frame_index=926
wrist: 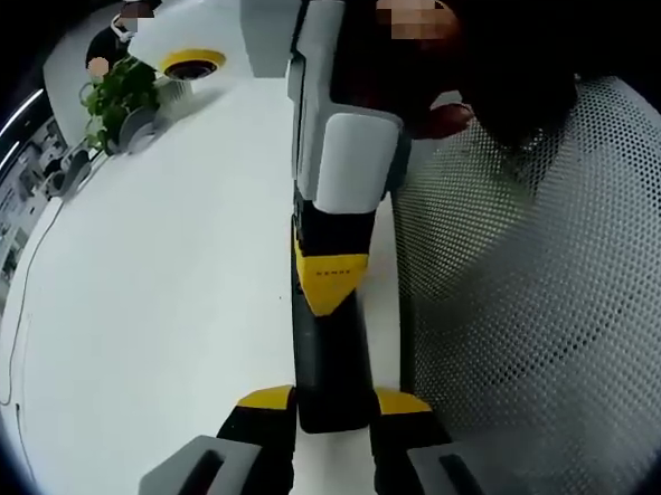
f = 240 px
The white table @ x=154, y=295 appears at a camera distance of 0.152 meters.
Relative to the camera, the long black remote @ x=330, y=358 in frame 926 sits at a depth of 0.117 meters.
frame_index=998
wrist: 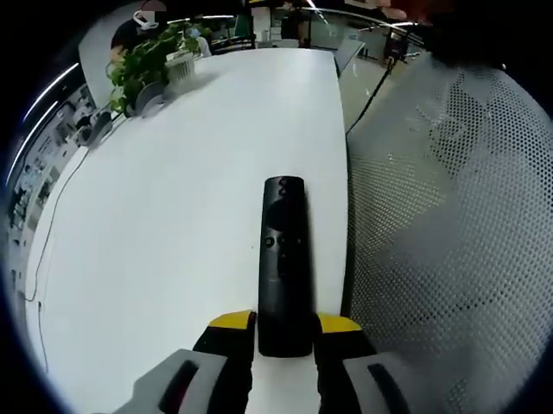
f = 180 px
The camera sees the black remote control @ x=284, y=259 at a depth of 0.121 meters.
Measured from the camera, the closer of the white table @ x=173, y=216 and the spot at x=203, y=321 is the spot at x=203, y=321.
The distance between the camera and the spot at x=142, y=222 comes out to 0.162 meters.
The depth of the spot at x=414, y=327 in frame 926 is 0.140 meters.
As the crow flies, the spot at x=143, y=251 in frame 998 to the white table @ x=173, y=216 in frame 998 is 0.051 meters.
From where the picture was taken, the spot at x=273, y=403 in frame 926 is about 0.075 meters away.
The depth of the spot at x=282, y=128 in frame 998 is 0.233 meters.
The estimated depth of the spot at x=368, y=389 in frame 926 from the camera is 0.112 meters.
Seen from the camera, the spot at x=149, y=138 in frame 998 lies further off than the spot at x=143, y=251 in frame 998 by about 0.107 meters.
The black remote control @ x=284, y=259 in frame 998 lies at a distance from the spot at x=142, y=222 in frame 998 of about 0.171 meters.
